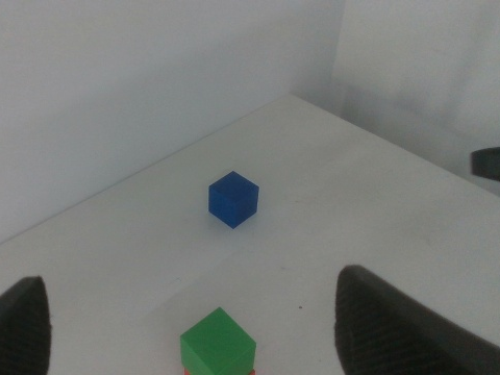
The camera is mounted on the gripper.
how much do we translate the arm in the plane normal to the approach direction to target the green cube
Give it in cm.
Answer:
Just 2.8 cm to the right and 22.3 cm down.
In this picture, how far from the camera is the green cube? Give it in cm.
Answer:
The green cube sits about 43.4 cm away.
